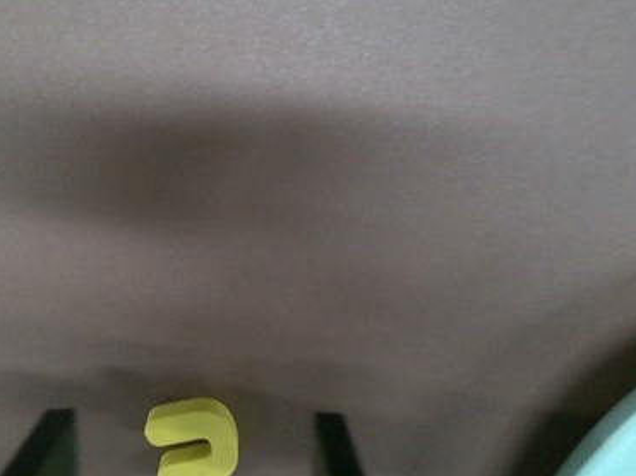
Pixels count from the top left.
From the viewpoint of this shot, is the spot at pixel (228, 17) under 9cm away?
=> no
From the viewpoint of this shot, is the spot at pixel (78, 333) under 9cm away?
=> no
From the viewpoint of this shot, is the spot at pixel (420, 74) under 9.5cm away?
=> no
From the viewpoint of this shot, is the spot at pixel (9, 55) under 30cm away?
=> yes
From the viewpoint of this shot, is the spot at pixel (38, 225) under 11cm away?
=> no
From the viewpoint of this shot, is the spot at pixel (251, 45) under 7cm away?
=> no
